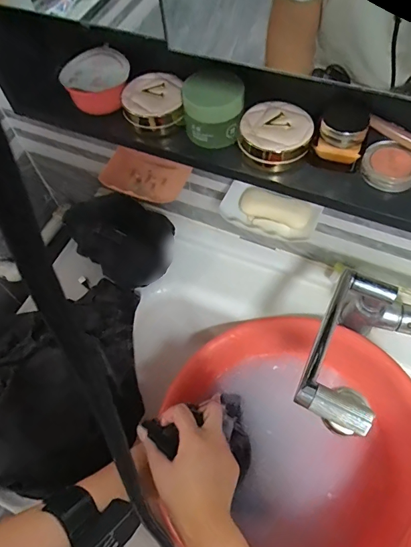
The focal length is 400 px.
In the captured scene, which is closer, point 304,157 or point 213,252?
point 304,157

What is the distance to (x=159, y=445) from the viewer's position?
17.26 inches

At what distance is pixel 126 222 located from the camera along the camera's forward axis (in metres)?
0.685

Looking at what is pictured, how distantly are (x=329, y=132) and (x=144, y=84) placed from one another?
0.699ft

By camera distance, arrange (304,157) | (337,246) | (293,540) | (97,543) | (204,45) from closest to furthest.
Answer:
1. (97,543)
2. (304,157)
3. (293,540)
4. (337,246)
5. (204,45)

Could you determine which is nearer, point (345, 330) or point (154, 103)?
point (154, 103)

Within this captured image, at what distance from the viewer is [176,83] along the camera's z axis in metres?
0.458

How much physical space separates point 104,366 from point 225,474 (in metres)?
0.277

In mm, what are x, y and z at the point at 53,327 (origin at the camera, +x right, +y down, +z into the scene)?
(-243, 86, 647)

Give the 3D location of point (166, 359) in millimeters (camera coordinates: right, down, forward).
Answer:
(-72, 158, 740)

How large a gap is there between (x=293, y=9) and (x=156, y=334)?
0.590 meters

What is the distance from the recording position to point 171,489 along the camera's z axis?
0.395 meters

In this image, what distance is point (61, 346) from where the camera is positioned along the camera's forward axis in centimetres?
63.2

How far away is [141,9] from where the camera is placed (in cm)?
107.6

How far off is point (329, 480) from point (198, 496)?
1.030 ft

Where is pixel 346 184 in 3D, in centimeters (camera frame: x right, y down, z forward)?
(14.8, -9.3, 42.5)

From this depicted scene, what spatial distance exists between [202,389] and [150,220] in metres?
0.300

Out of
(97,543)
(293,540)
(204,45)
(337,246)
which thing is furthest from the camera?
(204,45)

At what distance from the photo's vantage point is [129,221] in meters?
0.686

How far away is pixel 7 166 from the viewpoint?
89.2 centimetres

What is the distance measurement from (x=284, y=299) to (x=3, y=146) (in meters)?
0.650

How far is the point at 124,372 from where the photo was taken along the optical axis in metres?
0.631

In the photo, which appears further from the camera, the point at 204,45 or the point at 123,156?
the point at 204,45
